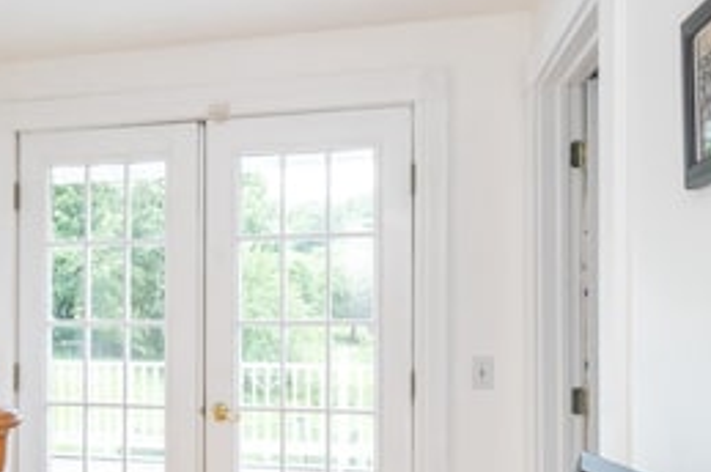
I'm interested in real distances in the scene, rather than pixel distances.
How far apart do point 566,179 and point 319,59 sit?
0.93 meters

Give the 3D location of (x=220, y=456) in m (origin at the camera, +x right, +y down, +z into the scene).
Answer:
(-0.50, 0.81, 2.73)

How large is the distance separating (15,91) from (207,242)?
0.99 m

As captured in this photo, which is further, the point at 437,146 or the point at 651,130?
the point at 437,146

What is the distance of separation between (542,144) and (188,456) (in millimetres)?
1597

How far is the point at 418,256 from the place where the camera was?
108 inches

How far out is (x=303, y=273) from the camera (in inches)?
109

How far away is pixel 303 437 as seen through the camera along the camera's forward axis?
8.98 ft

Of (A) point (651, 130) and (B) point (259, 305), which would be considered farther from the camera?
(B) point (259, 305)

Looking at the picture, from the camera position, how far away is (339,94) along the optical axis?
279 cm

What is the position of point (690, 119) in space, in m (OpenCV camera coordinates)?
(0.46, -0.16, 1.27)

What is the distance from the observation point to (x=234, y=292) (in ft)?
9.11

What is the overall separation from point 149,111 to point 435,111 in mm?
1018

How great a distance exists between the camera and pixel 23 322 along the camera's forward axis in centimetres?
281

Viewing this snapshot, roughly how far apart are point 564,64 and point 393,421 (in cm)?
125

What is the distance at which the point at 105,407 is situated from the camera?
2779 millimetres

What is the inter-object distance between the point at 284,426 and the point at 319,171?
922 millimetres

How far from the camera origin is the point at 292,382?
276cm

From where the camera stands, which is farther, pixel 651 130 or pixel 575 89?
pixel 575 89

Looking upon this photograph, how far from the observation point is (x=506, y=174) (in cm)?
275

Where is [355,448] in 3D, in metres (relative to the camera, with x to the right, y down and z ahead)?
(-0.02, 0.75, 2.73)
